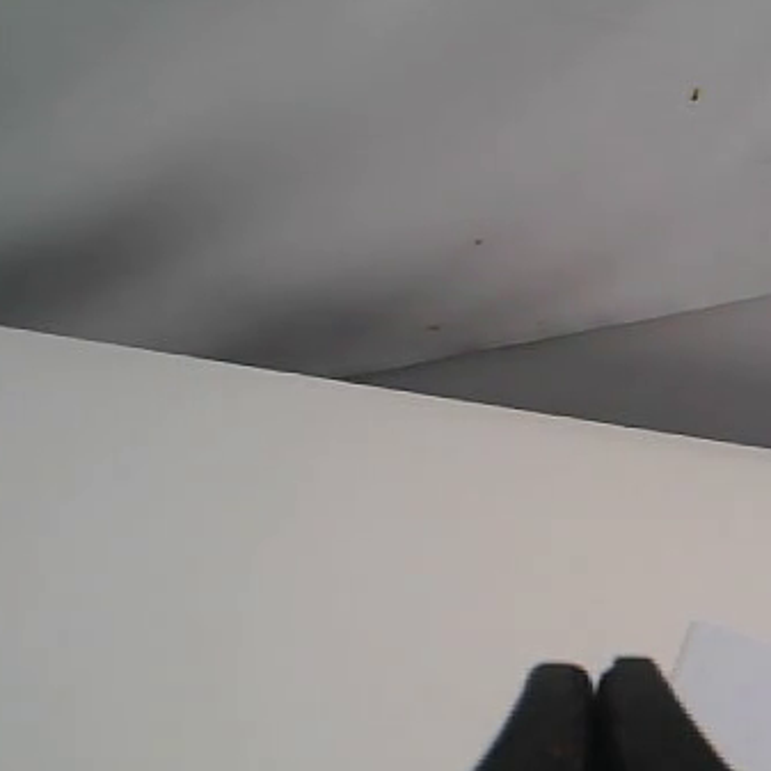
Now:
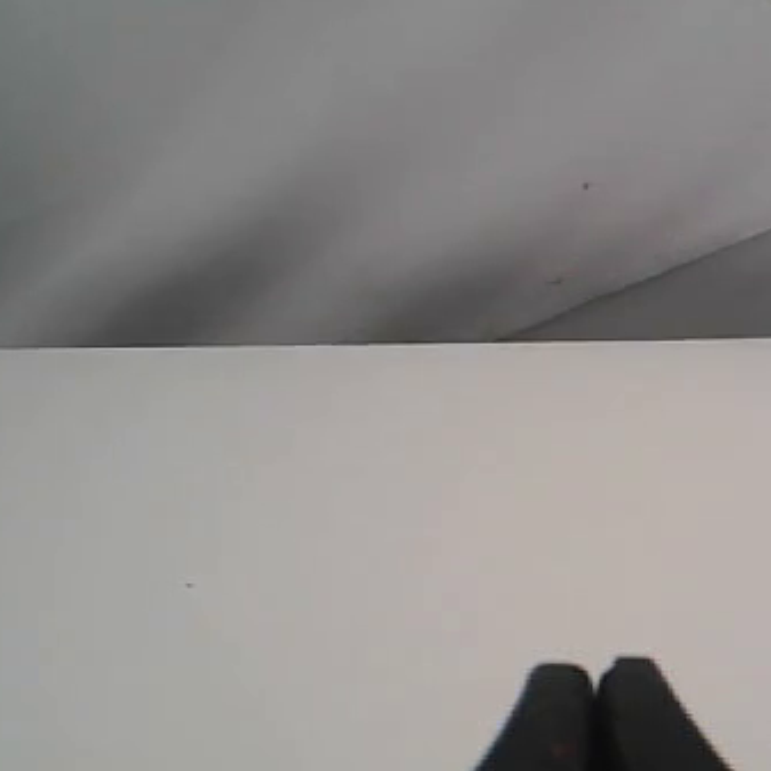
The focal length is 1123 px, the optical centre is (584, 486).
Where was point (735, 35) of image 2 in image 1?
[649, 130]
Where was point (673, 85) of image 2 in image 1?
[581, 165]
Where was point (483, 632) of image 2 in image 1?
[294, 715]
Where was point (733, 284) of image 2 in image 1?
[608, 364]
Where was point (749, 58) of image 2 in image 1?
[659, 154]
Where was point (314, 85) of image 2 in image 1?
[212, 88]
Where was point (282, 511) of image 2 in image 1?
[97, 542]
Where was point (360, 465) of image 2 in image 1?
[192, 502]
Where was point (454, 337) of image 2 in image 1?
[317, 364]
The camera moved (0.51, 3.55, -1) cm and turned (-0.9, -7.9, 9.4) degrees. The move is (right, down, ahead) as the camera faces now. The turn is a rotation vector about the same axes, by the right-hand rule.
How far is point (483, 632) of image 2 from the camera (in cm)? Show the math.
In image 1: (294, 715)
Lens distortion: small
Without the rotation = (294, 715) rotated by (0.9, 7.9, -9.4) degrees = (493, 722)
Parallax in y = 722 − 632 = 90 px
Pixels from centre = 722 − 486 = 236 px
Depth = (focal length × move down − pixels from centre × move ahead) ÷ parallax = (1123 × 3.55 − 236 × (-1)) ÷ 90 = (3986.65 − (-236)) ÷ 90 = 4222.65 ÷ 90 = 46.9 cm
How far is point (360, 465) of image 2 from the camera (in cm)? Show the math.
In image 1: (192, 502)
Lens distortion: small
Without the rotation = (192, 502) rotated by (0.9, 7.9, -9.4) degrees = (364, 533)
Parallax in y = 533 − 465 = 68 px
Pixels from centre = 533 − 486 = 47 px
Depth = (focal length × move down − pixels from centre × move ahead) ÷ parallax = (1123 × 3.55 − 47 × (-1)) ÷ 68 = (3986.65 − (-47)) ÷ 68 = 4033.65 ÷ 68 = 59.3 cm
